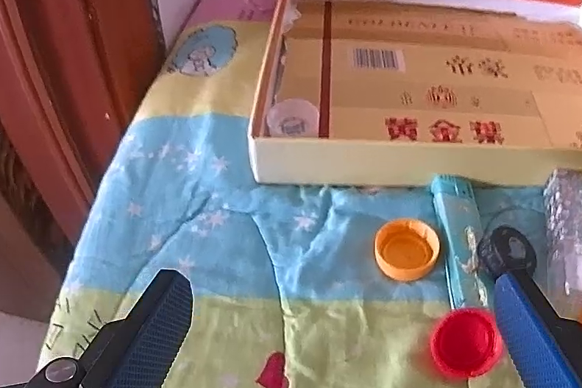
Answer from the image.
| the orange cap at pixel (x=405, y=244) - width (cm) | 3.2 |
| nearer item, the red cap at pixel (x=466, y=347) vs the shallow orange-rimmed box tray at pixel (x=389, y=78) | red cap |
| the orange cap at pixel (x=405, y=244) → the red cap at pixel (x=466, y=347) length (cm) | 6.0 |
